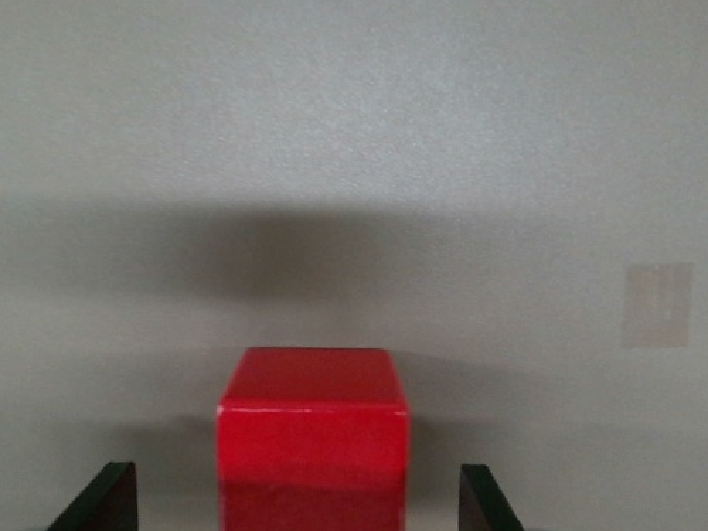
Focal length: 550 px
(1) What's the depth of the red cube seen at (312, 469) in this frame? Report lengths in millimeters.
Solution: 144mm
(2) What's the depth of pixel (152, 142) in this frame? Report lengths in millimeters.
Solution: 171mm
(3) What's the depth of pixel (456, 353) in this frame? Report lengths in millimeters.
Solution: 187mm
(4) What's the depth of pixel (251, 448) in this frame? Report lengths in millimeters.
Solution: 142mm
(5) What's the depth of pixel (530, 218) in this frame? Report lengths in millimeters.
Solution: 181mm
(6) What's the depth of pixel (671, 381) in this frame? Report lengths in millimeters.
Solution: 193mm
